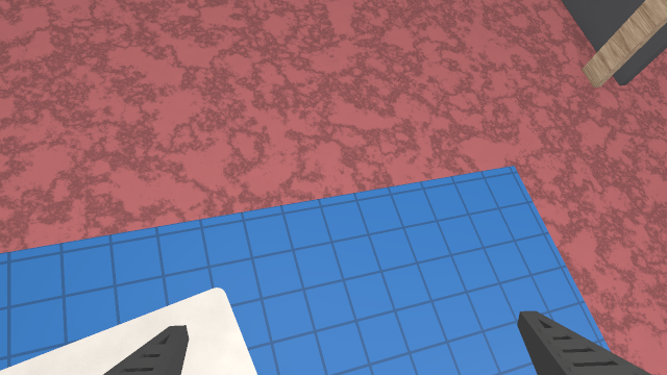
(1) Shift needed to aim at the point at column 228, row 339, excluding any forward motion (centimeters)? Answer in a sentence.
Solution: The sideways and vertical offset from the gripper's axis to the point at column 228, row 339 is 9.1 centimetres left and 21.6 centimetres down.
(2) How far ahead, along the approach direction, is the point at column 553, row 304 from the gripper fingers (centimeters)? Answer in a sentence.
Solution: Counting only the direction the gripper points, the point at column 553, row 304 is ahead of the jaw tips by 28.0 centimetres.
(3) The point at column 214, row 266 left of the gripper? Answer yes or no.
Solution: Yes
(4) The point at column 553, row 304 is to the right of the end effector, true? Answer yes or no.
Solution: Yes
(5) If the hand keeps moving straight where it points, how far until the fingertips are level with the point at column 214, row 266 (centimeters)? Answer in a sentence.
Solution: The forward distance from the fingertips along the gripper's axis to the point at column 214, row 266 is 26.8 centimetres.
